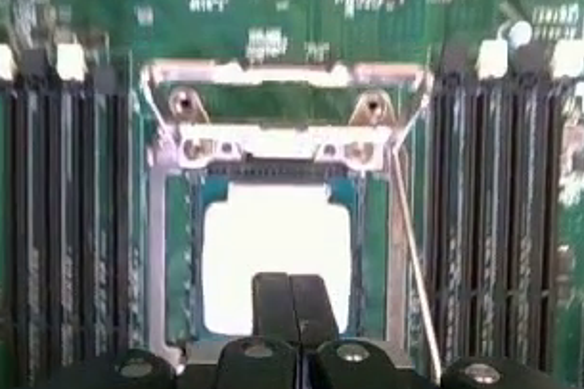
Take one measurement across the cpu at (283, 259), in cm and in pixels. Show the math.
True size ≈ 4.3 cm
Edges: (202, 259), (351, 259)
Apparent size = 351 − 202 = 149 px
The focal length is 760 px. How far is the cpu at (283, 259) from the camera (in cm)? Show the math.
Distance = focal length × true size ÷ apparent size = 760 × 4.3 ÷ 149 = 21.9 cm
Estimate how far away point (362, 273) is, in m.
0.22
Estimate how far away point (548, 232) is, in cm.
21.9
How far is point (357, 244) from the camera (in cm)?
22.1
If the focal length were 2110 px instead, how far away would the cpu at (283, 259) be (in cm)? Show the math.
Distance = focal length × true size ÷ apparent size = 2110 × 4.3 ÷ 149 = 60.9 cm
